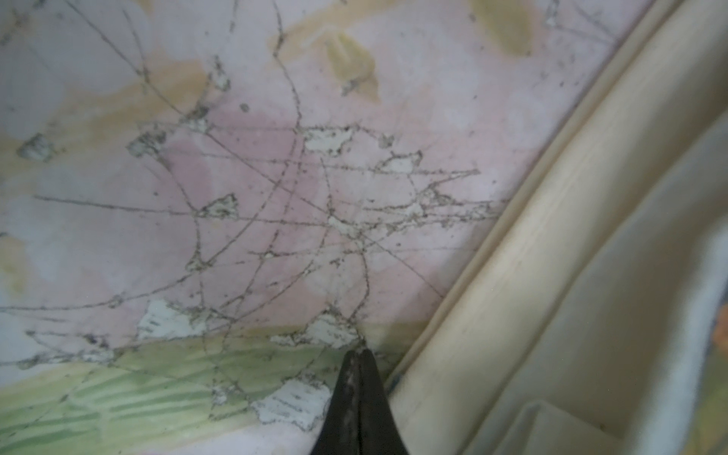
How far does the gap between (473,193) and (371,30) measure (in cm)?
5.8

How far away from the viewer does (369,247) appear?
0.291 feet

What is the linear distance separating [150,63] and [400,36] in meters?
0.07

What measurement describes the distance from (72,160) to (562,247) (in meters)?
0.16

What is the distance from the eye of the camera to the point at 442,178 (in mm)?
87

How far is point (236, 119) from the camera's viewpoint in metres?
0.07

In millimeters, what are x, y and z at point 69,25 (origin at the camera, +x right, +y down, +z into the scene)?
(-74, -46, 65)

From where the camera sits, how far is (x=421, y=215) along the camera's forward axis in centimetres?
8.9

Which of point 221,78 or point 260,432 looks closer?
point 221,78

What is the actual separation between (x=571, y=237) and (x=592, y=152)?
0.093ft

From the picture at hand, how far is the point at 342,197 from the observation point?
0.08 m

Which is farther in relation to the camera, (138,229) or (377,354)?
(377,354)

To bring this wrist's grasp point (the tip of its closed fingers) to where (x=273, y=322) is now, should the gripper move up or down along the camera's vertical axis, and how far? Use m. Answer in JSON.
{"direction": "up", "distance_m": 0.017}

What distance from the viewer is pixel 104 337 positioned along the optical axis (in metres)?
0.08

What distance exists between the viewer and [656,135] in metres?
0.09

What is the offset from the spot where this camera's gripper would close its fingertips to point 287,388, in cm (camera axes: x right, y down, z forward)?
(-2.7, 0.8, 0.0)

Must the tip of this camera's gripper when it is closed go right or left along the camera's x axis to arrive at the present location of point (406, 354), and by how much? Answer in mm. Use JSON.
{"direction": "right", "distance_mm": 18}

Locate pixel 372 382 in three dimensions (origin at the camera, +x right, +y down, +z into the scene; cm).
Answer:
(0.4, 4.5, 7.7)

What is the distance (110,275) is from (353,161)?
8.2 cm

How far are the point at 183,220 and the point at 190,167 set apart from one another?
0.02m

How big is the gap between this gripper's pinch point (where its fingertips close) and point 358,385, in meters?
0.02

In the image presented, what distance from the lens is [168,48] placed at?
0.226ft

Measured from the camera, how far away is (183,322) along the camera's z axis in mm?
85

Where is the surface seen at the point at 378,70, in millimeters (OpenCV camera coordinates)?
(6, -43, 77)
